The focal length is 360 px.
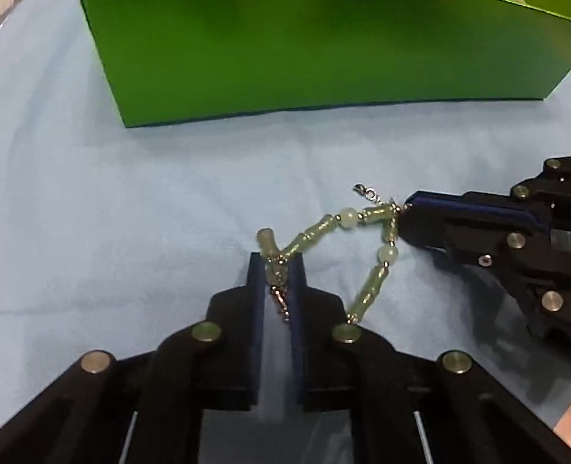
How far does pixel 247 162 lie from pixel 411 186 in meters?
0.074

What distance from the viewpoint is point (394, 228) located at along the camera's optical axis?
0.142 metres

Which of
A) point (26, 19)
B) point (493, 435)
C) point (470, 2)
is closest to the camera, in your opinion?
point (493, 435)

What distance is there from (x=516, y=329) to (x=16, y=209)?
0.227 meters

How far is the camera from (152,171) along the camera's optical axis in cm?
13.8

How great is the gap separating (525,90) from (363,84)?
12.6 centimetres

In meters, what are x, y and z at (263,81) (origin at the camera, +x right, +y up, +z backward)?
(-0.009, 0.060, -0.134)

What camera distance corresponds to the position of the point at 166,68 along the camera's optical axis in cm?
11.5

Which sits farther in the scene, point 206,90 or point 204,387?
point 206,90

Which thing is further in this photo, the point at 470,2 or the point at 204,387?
the point at 470,2

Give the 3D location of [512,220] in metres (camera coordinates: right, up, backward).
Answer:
(0.082, 0.001, -0.110)

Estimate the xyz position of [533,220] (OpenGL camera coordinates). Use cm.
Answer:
(9.0, 0.0, -10.8)

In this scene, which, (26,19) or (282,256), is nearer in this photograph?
(282,256)

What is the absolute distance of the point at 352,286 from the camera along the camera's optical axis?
0.134m

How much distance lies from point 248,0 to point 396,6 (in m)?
0.055

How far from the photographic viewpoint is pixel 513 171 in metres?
0.167

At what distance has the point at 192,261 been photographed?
0.129 meters

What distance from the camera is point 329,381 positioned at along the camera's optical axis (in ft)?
0.244

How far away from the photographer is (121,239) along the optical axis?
127mm

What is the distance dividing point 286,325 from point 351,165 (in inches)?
2.89

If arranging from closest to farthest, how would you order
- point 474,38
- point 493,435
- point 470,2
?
point 493,435 → point 470,2 → point 474,38

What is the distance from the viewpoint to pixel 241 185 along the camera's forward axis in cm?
14.2
